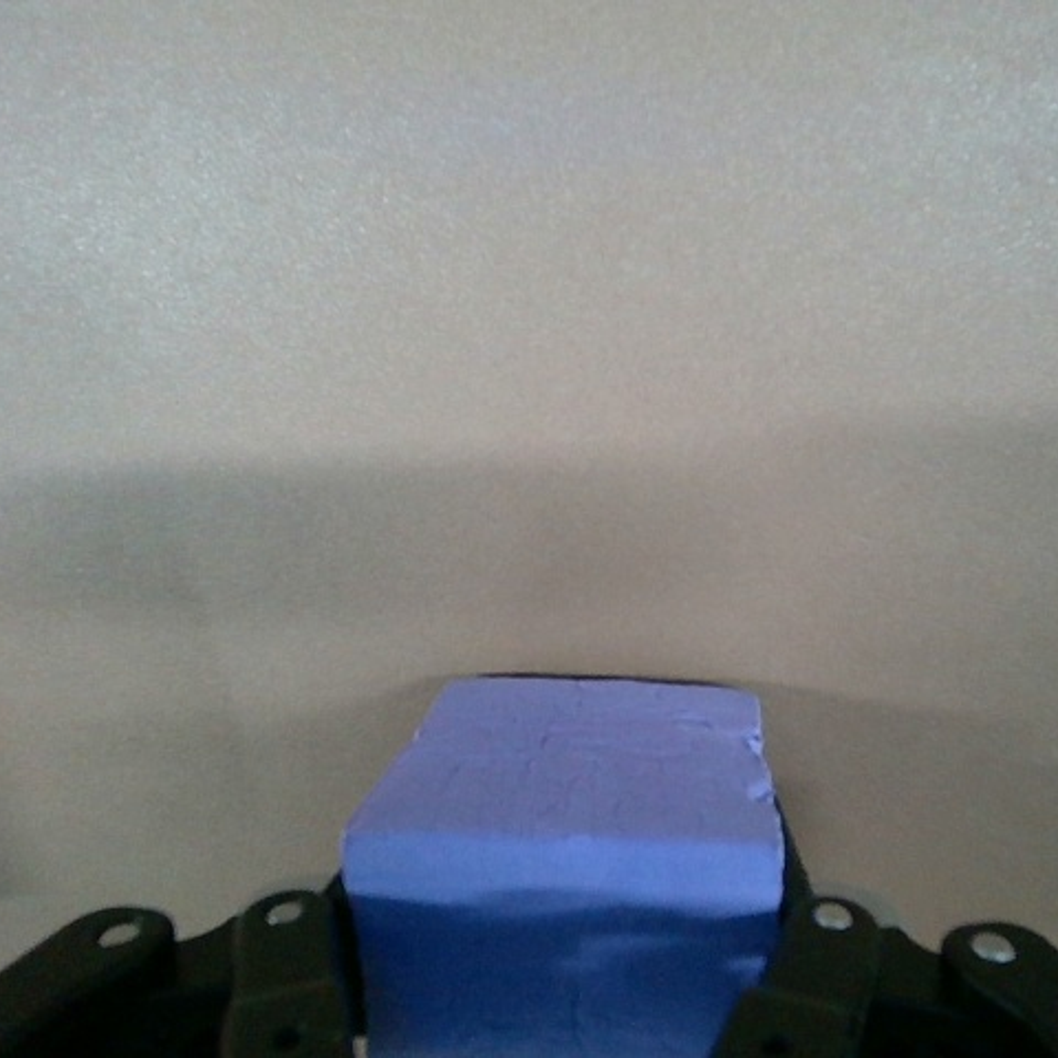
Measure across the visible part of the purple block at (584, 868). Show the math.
Actual size ≈ 5.9 cm
Edges: (342, 868), (781, 868)
Size in pixels = 781 - 342 = 439 px
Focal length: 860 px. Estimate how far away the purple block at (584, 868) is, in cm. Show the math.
Distance = focal length · actual size / size in pixels = 860 · 5.9 / 439 = 11.6 cm
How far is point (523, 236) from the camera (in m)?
0.154
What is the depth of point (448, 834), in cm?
11.3
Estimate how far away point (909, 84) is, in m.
0.145
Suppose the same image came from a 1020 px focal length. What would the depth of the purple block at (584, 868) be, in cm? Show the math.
Distance = focal length · actual size / size in pixels = 1020 · 5.9 / 439 = 13.7 cm
